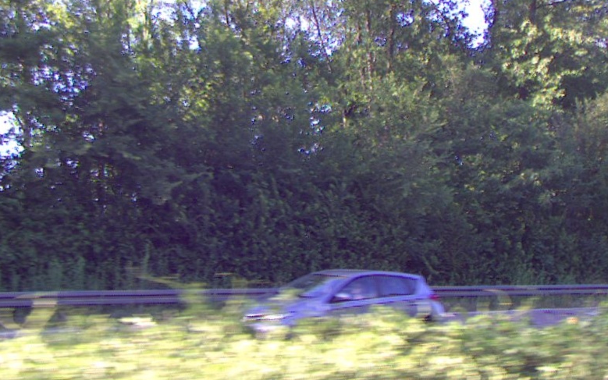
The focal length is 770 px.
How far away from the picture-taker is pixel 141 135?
878 inches

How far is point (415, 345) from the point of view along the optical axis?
170 inches

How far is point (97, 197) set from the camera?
23.3m

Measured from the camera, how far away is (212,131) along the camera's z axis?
77.8 feet

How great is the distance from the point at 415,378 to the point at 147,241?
59.5ft

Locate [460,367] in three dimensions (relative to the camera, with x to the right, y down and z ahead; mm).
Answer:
(748, 827, 3773)

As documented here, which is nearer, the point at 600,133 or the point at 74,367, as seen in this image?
the point at 74,367

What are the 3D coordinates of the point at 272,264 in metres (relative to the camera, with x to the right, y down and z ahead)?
(-0.99, 2.20, 23.61)

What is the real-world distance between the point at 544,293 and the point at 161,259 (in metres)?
14.1

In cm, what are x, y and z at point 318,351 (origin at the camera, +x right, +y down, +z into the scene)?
(6, 69, 343)

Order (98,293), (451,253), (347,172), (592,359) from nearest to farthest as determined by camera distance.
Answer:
(592,359)
(98,293)
(347,172)
(451,253)

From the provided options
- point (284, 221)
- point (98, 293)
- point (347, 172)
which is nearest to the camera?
point (98, 293)

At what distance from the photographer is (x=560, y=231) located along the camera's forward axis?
104ft

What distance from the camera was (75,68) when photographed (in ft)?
67.6

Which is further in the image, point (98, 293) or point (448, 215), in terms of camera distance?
point (448, 215)

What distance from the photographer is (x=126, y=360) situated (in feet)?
11.2

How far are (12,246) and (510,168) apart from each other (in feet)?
65.4

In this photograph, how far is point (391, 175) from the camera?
3041cm

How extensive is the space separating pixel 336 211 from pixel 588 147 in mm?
16731

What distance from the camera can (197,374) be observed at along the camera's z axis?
313 centimetres

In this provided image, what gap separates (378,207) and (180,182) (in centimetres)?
772

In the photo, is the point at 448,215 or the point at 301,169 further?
the point at 448,215

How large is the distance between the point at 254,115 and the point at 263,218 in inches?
143
